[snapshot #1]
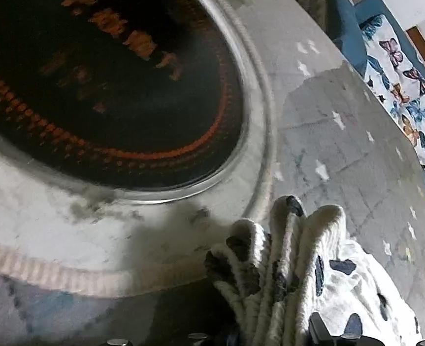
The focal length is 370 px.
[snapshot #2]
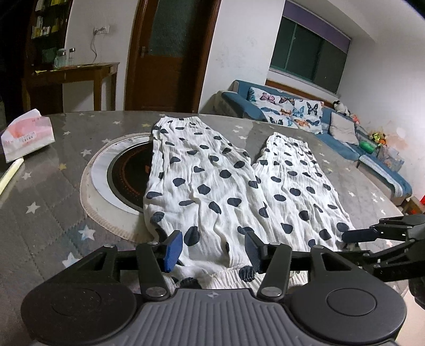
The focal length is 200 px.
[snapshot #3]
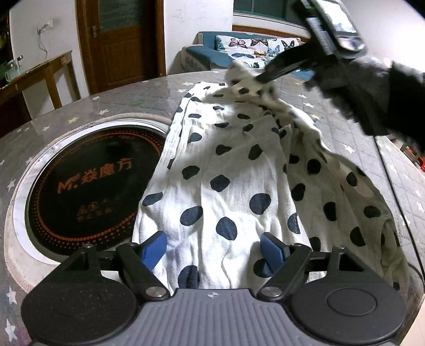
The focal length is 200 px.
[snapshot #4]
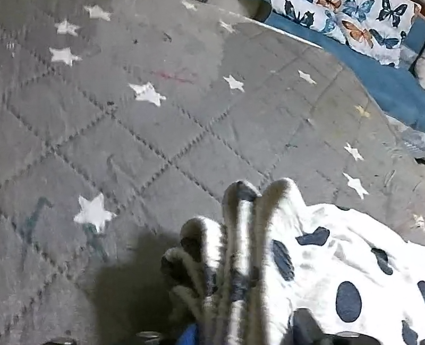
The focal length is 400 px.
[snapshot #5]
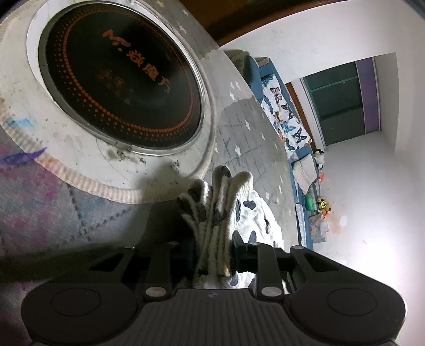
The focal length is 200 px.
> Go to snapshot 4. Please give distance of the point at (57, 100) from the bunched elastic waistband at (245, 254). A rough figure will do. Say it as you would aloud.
seventeen centimetres
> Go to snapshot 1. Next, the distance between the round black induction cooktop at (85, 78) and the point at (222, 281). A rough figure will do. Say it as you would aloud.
twelve centimetres
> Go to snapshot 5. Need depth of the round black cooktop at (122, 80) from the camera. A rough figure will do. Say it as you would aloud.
fifteen centimetres
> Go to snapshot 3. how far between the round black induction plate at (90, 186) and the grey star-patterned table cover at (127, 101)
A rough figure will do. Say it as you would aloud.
twenty-three centimetres
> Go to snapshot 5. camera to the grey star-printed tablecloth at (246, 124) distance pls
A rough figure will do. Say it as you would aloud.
forty-one centimetres
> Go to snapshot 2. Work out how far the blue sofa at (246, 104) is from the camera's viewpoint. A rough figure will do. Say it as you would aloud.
one hundred fifty-eight centimetres
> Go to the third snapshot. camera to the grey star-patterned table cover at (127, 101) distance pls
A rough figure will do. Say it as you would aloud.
thirty-five centimetres
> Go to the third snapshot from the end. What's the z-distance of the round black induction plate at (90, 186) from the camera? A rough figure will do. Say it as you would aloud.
twenty centimetres
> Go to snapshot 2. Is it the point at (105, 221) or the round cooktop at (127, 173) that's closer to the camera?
the point at (105, 221)
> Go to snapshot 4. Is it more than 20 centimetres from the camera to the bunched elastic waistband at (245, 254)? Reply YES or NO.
NO
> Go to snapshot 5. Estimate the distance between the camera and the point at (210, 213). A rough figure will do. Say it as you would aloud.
fourteen centimetres
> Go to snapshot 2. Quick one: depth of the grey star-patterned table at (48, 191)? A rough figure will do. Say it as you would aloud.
twenty-one centimetres
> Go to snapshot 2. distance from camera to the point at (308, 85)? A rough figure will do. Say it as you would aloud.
two hundred sixty-nine centimetres
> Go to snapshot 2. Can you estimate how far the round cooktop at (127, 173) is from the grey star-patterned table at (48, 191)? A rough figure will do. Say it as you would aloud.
thirteen centimetres
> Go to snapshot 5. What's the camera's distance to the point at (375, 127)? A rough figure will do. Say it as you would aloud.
two hundred eighty-five centimetres
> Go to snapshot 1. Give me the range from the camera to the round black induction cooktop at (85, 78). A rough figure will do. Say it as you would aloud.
eighteen centimetres
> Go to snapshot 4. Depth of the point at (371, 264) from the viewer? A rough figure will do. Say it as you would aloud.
twenty-one centimetres
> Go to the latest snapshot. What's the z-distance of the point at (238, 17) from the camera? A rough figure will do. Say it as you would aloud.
one hundred fifty centimetres
